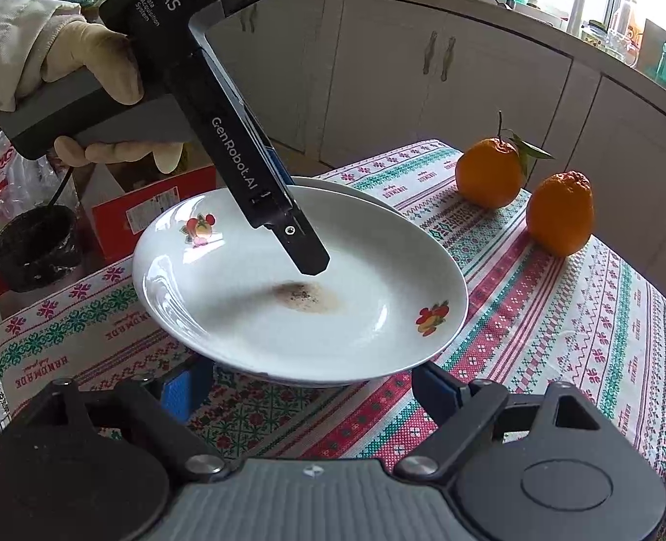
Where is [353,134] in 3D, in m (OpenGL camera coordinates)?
(0.077, 0.489, -1.250)

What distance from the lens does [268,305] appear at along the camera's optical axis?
17.3cm

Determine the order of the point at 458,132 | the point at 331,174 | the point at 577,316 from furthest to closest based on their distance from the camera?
1. the point at 458,132
2. the point at 331,174
3. the point at 577,316

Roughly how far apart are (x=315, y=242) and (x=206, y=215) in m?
0.067

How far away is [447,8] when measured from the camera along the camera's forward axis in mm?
796

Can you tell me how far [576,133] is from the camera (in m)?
0.770

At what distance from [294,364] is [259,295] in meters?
0.045

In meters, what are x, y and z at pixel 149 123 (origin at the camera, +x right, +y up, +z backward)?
(-0.102, 0.084, -0.174)

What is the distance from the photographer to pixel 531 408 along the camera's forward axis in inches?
3.20

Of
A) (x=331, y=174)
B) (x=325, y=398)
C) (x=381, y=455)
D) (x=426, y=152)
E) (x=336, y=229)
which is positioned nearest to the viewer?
(x=381, y=455)

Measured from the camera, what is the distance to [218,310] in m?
0.164

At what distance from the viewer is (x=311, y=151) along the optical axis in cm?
140.9

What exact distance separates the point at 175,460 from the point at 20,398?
18.6cm

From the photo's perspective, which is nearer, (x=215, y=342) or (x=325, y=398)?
(x=215, y=342)

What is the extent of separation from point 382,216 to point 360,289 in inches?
2.13

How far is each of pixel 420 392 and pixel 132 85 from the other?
0.189 meters

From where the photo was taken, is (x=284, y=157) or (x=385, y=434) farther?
(x=284, y=157)

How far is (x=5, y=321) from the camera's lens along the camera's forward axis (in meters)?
0.179

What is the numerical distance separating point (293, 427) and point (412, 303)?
9.1cm

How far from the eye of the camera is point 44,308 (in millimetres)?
197

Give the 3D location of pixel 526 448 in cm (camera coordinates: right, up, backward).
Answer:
(3.8, -3.4, -5.7)

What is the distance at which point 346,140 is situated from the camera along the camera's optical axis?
4.187ft
